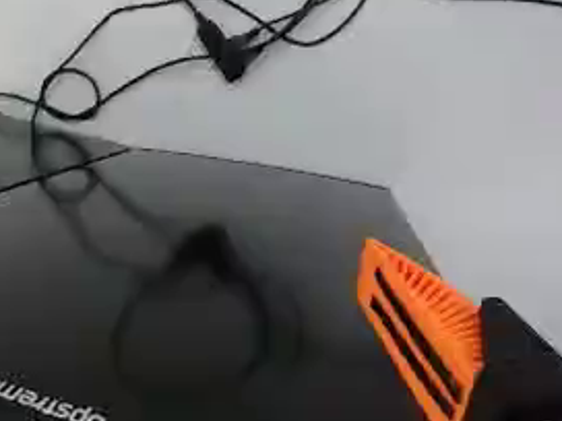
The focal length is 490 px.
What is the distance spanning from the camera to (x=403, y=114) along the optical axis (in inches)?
36.14

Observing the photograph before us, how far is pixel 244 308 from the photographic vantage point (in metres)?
0.340

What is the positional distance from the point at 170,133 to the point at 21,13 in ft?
1.356

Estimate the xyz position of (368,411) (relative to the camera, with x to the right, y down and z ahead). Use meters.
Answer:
(0.038, 0.093, 0.263)

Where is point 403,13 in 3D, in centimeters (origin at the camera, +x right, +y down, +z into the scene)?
(20.4, -33.8, 87.7)

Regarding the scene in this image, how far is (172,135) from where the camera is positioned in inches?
37.34

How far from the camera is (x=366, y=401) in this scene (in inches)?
10.64

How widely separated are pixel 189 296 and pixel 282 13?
0.686 meters

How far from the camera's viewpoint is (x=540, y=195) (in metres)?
0.936

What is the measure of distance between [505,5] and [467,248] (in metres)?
0.409

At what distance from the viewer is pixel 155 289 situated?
0.340 m

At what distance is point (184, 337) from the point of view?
0.289 meters

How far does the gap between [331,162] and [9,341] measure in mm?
753

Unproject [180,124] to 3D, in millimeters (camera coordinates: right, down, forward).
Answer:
(-194, -166, 943)

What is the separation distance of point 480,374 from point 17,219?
0.401 metres

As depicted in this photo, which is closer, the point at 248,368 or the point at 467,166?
the point at 248,368

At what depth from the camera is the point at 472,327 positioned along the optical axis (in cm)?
15.1

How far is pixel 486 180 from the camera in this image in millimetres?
936

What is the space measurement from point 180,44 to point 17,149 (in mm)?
373
